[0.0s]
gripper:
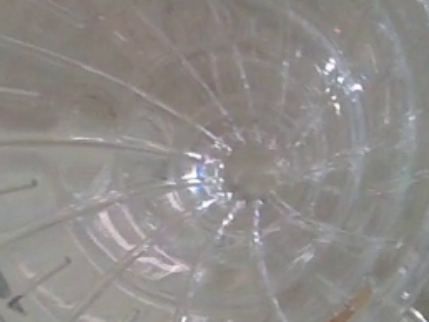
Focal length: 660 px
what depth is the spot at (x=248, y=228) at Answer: about 19.0 centimeters
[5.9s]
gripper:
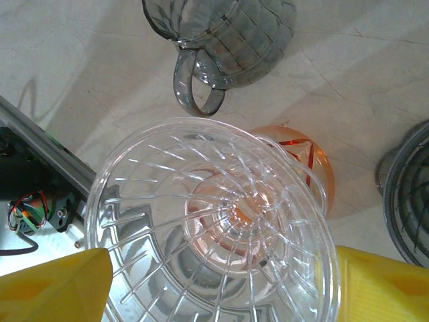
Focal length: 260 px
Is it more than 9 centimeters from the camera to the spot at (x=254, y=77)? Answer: yes
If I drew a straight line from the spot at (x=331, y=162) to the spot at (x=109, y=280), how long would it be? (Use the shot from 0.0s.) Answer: about 7.4 centimeters
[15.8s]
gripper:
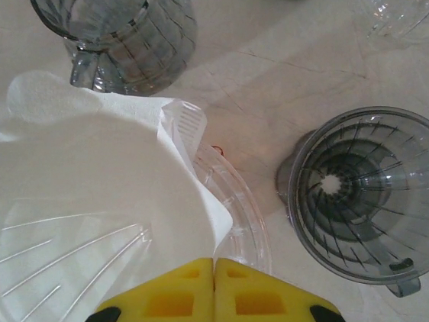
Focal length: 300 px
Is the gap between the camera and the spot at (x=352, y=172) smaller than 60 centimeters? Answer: yes
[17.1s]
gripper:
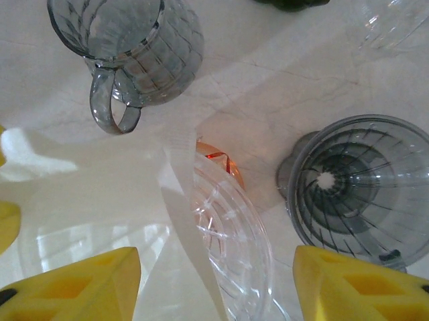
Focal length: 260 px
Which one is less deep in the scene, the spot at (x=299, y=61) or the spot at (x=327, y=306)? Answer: the spot at (x=327, y=306)
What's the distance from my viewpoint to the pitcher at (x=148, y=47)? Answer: about 17.1 centimeters
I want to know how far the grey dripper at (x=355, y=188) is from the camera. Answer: about 23.1 centimeters
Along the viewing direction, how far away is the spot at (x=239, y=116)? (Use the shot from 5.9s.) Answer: about 25.6 centimeters
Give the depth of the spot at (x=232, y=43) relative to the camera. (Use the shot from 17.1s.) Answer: about 25.3 centimeters
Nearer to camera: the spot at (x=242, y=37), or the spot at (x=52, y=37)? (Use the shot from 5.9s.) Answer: the spot at (x=242, y=37)
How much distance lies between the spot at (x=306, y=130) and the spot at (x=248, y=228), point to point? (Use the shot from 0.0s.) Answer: about 3.3 centimeters
